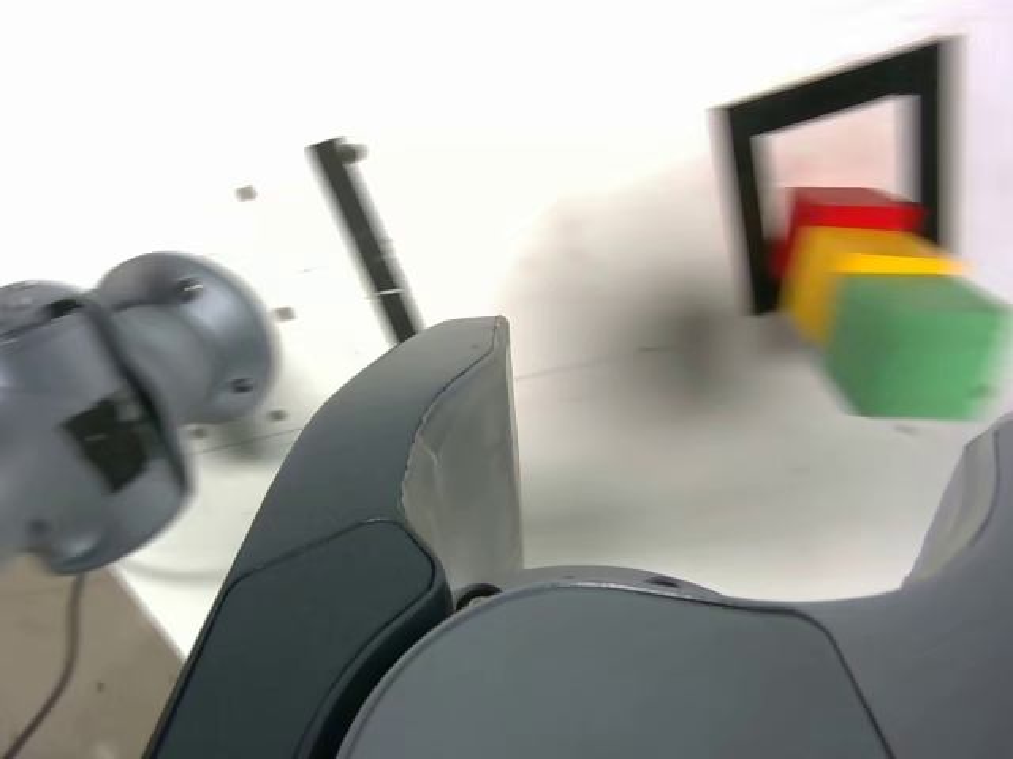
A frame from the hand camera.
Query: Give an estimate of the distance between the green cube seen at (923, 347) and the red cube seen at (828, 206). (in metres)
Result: 0.088
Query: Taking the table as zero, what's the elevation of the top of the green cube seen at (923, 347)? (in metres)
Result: 0.123
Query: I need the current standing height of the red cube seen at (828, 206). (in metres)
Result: 0.042
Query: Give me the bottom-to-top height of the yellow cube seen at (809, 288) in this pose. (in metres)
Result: 0.082
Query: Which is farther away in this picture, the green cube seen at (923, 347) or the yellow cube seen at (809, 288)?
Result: yellow cube
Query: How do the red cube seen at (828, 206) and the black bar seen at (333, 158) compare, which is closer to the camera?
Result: red cube
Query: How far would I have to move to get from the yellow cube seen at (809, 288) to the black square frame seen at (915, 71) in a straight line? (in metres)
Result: 0.108
